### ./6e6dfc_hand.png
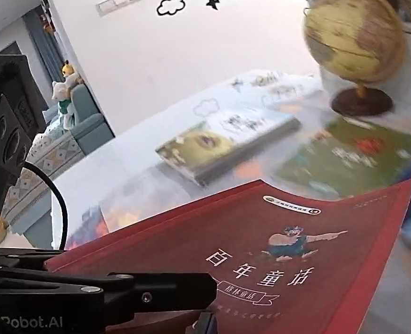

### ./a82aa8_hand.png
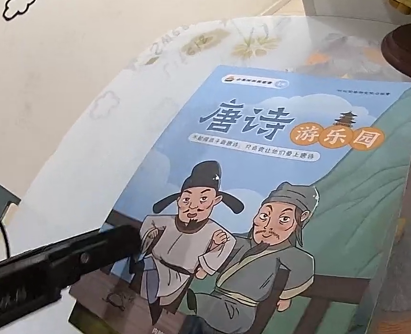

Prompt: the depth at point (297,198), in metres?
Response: 0.136 m

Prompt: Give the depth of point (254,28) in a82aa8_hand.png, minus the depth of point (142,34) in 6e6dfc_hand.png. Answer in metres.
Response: -1.095 m

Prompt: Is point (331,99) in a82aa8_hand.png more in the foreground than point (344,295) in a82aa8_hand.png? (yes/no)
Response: no

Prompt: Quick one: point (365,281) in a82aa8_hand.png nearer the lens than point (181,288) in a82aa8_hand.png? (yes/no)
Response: yes

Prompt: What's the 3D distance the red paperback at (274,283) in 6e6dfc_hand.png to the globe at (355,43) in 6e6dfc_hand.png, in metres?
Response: 0.439 m

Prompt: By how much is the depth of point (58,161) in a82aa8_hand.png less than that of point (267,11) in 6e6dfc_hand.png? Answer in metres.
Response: 1.344 m

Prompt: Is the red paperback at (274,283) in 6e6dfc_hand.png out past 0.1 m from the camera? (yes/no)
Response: yes

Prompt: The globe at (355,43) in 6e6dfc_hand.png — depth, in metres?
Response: 0.412 m

